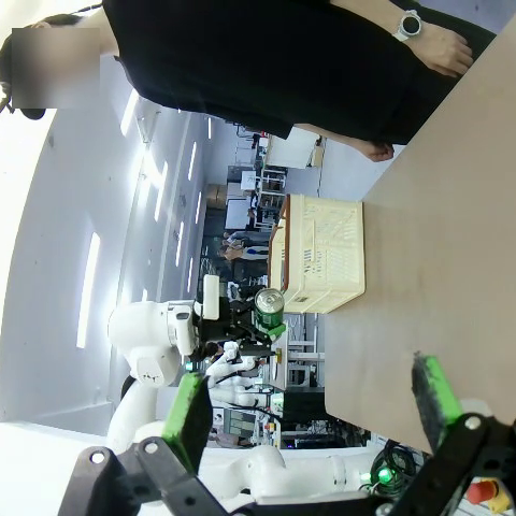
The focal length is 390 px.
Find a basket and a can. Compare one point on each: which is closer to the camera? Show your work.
Basket: pixel (317, 239), depth ~ 96.7 cm
Can: pixel (269, 300), depth ~ 72.0 cm
Compare the depths: 72.0 < 96.7
Closer: can
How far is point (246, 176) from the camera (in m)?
5.321
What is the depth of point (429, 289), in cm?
65.6
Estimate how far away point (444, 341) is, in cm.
59.2
